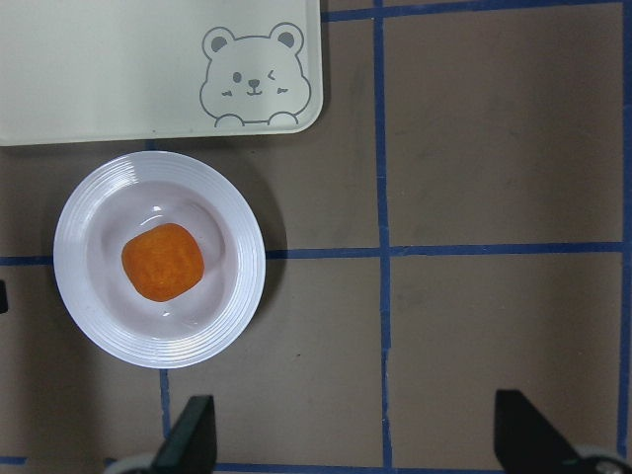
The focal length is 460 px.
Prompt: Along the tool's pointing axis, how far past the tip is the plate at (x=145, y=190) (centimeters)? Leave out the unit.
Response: 31.6

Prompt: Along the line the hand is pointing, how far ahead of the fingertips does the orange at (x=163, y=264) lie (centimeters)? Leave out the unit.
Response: 26.5

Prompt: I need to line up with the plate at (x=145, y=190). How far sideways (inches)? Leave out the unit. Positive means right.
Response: -7.5

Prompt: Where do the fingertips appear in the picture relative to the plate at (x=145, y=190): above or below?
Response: below

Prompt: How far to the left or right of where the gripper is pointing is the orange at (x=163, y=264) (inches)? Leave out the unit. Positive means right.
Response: -6.1

